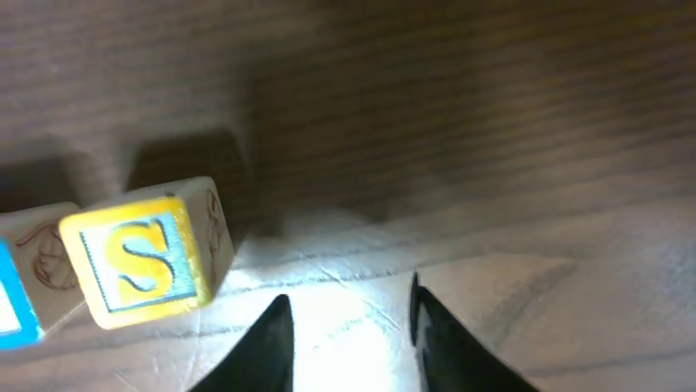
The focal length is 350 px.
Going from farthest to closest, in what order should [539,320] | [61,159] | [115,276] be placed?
1. [539,320]
2. [61,159]
3. [115,276]

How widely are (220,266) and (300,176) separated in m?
0.04

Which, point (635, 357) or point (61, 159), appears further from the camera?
point (635, 357)

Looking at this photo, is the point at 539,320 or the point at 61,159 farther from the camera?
the point at 539,320

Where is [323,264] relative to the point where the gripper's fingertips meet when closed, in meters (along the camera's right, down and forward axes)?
(-0.007, -0.011, 0.027)

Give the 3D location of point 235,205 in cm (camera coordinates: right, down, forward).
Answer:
(-3.6, 0.4, 11.5)

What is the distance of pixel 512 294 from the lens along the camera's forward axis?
13.2cm

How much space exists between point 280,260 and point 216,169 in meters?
0.04

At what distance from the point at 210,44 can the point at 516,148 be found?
0.10m

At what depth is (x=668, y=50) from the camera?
0.395 ft

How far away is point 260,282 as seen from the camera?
0.12 meters

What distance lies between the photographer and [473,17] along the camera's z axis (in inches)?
4.40

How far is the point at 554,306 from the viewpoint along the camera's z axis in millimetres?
135

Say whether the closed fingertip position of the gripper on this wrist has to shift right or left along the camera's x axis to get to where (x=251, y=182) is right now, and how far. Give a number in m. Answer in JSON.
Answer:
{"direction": "left", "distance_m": 0.030}

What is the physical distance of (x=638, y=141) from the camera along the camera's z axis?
0.413ft

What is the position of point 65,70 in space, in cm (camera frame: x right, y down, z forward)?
(-8.2, -3.6, 10.2)

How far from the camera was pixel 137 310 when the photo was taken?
88 mm

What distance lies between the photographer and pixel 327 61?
0.11 metres

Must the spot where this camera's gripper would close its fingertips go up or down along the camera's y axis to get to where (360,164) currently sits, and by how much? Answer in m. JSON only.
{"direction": "up", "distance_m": 0.045}

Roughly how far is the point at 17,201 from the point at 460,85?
14.4 cm

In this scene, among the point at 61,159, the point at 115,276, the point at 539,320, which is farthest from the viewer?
the point at 539,320

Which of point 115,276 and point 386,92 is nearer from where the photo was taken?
point 115,276

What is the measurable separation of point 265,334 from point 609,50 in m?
0.14

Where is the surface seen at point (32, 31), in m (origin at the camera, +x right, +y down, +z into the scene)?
(-0.089, -0.046, 0.100)

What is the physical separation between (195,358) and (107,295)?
1.99 inches

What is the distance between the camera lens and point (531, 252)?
0.13 metres

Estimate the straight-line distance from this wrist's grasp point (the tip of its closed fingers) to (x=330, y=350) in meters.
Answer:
0.04
